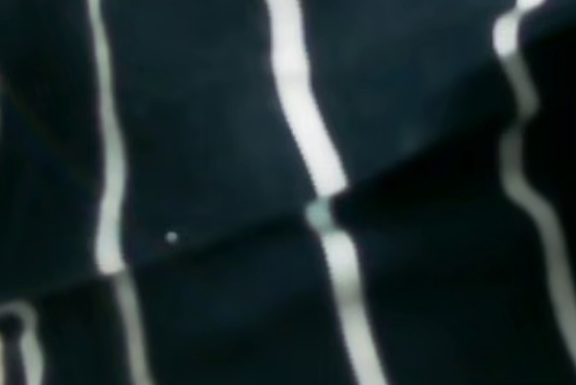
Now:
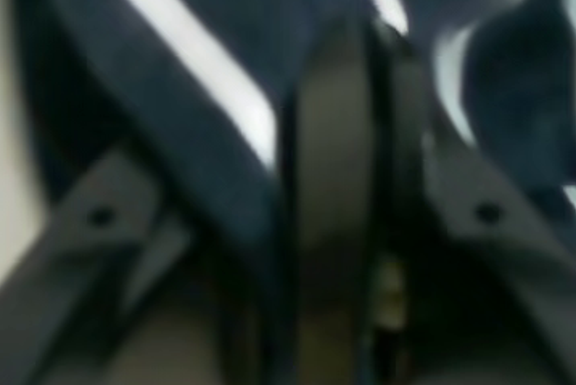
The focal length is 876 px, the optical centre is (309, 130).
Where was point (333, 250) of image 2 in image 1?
moved
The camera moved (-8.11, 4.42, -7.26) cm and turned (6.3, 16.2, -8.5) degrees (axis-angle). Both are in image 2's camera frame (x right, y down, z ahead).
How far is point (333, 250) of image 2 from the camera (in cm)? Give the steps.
Same point in image 1: it moved, so can't triangulate
Depth by eye ~ 9.9 cm
